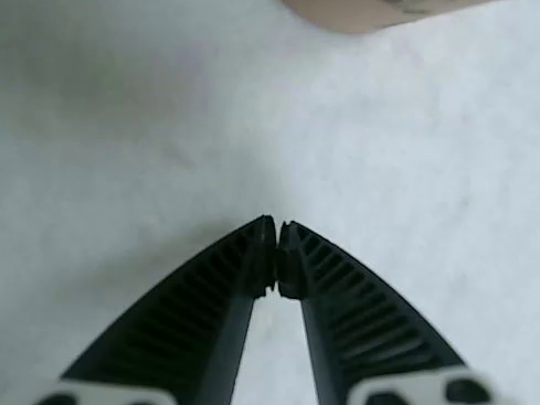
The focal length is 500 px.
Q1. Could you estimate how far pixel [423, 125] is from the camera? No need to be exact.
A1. The depth is 17 cm.

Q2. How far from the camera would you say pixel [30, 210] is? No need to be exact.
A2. 15 cm from the camera.

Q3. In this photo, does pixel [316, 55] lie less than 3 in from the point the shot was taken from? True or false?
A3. false

